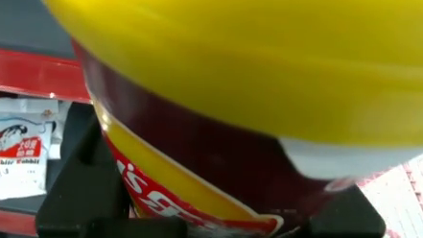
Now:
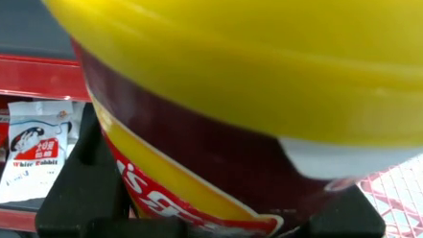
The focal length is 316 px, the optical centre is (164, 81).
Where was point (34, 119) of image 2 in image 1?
[17, 116]
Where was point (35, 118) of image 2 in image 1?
[18, 115]
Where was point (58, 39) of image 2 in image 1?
[51, 38]
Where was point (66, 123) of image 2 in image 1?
[51, 122]
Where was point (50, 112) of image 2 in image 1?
[34, 110]
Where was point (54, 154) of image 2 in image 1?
[36, 154]
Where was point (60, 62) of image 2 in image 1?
[53, 61]
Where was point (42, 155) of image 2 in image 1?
[24, 154]
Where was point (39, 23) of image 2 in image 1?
[33, 20]
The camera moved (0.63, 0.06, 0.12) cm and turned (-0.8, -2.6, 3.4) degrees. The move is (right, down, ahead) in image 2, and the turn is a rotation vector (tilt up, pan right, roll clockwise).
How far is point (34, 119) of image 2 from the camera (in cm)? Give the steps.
Same point in image 1: (17, 116)
Lens distortion: small
With the camera's turn undone = (17, 116) rotated by (0.8, 2.6, -3.4) degrees = (36, 119)
Shift in x = 36 − 34 = 2 px, too small to triangulate
Estimated depth ≈ 69.0 cm
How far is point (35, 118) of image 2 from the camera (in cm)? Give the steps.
Same point in image 1: (18, 115)
Lens distortion: small
With the camera's turn undone = (18, 115) rotated by (0.8, 2.6, -3.4) degrees = (37, 118)
Shift in x = 37 − 35 = 2 px, too small to triangulate
Estimated depth ≈ 69.1 cm
